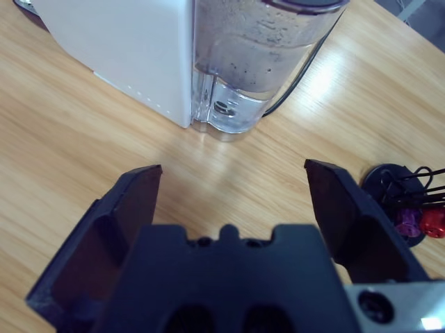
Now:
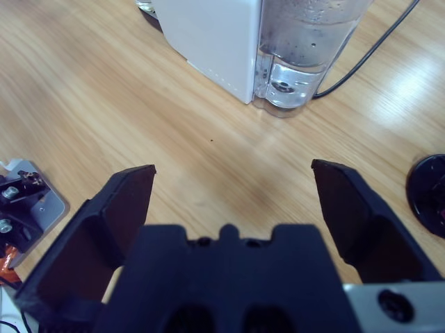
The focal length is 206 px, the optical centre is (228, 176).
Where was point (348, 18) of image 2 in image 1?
[313, 39]
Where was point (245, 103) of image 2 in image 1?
[182, 127]
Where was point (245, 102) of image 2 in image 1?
[183, 126]
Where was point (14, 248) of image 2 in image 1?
out of view
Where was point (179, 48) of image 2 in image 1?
[80, 57]
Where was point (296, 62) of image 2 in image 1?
[245, 89]
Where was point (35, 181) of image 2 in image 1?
out of view
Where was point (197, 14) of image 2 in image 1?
[96, 15]
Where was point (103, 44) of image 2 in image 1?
out of view
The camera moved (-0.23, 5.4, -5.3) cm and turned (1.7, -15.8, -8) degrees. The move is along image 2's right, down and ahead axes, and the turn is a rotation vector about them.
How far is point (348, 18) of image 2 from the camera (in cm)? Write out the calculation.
Same point in image 1: (313, 39)
Lens distortion: small
Corrected for the turn = (313, 39) rotated by (-1.7, 15.8, 8) degrees = (410, 42)
Parallax in x = 410 − 348 = 62 px
Pixels from centre = 410 − 228 = 182 px
Depth = (focal length × move right − pixels from centre × move ahead) ÷ parallax = (206 × (-0.23) − 182 × (-5.3)) ÷ 62 = (-47.38 − (-964.6)) ÷ 62 = 917.22 ÷ 62 = 14.8 cm
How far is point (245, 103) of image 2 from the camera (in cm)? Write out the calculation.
Same point in image 1: (182, 127)
Lens distortion: small
Corrected for the turn = (182, 127) rotated by (-1.7, 15.8, 8) degrees = (246, 132)
Parallax in y = 132 − 103 = 29 px
Pixels from centre = 132 − 176 = -44 px
Depth = (focal length × move down − pixels from centre × move ahead) ÷ parallax = (206 × 5.4 − (-44) × (-5.3)) ÷ 29 = (1112.4 − 233.2) ÷ 29 = 879.2 ÷ 29 = 30.3 cm
